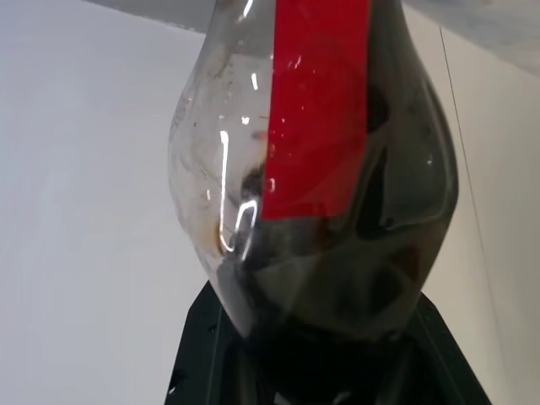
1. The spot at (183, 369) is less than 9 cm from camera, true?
Yes
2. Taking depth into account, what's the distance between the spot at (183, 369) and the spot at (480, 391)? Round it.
The distance is about 5 cm.
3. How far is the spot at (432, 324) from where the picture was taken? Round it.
About 7 cm from the camera.
